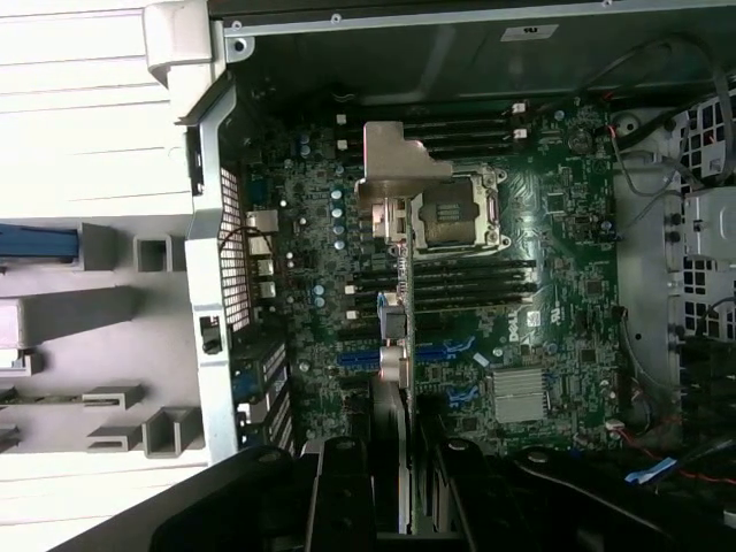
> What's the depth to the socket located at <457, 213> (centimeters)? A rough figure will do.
37
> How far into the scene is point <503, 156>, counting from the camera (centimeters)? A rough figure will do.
38
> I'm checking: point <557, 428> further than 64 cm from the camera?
no
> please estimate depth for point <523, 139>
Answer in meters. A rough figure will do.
0.37
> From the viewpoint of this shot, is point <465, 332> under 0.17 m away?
no
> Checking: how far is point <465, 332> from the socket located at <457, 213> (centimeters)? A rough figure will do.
10
